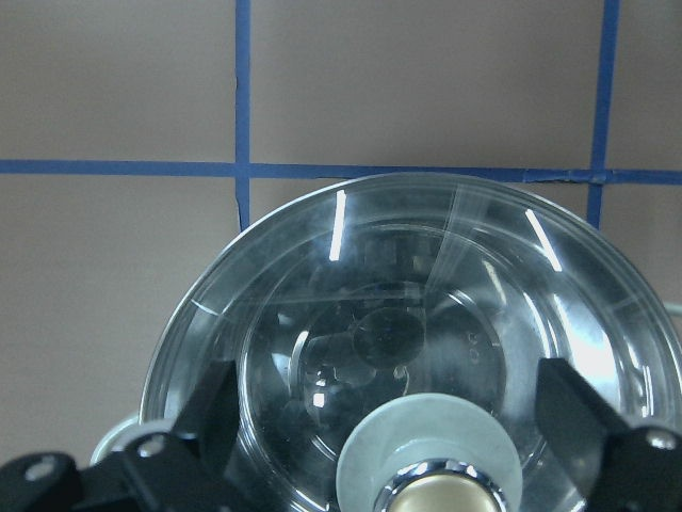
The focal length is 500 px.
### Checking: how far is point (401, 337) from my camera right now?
317 millimeters

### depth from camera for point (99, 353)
353 millimeters

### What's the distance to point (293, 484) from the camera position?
312 millimeters

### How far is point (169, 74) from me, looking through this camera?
334 millimeters

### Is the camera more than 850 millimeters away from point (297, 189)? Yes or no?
no

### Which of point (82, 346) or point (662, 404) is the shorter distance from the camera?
point (662, 404)

